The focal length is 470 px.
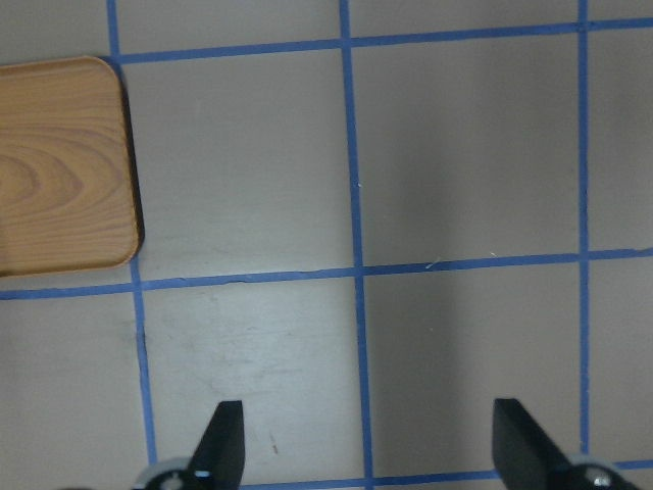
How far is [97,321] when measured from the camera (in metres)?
0.52

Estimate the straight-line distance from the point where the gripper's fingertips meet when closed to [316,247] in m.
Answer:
0.35

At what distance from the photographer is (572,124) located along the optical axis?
0.49 m

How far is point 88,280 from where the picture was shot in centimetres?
51.4

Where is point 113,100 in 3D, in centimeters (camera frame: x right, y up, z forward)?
(-22.8, 15.0, 49.4)

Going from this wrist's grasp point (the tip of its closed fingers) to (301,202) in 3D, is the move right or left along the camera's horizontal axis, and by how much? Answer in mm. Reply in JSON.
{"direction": "left", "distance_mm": 43}

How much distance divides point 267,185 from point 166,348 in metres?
0.21

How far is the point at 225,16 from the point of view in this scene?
489 millimetres

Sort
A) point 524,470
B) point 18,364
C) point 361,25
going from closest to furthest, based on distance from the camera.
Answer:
point 524,470, point 361,25, point 18,364

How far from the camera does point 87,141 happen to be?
1.636ft

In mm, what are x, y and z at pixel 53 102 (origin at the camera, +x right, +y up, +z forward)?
(-292, 149, 496)

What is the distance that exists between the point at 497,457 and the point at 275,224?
38.8 cm

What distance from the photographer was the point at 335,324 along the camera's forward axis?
515mm

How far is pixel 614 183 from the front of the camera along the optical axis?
0.50 meters

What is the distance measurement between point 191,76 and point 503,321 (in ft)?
1.39

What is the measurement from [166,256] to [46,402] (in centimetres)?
21.7

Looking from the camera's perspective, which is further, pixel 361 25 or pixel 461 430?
pixel 461 430

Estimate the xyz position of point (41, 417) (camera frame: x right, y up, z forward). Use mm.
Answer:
(-325, -194, 528)

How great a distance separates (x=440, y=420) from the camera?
0.52m

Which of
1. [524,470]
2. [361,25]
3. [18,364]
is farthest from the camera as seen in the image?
[18,364]

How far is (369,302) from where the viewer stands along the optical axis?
0.51 metres

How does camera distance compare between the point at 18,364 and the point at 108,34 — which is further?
the point at 18,364

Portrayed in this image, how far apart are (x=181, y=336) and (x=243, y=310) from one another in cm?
7.5

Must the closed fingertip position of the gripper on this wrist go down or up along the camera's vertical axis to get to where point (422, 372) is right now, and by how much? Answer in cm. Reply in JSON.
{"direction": "down", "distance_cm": 8.2}

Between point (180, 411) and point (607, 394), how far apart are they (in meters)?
0.47

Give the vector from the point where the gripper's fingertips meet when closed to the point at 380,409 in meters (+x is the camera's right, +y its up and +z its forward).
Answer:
(0.043, -0.125, 0.362)

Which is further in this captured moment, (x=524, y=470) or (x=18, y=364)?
(x=18, y=364)
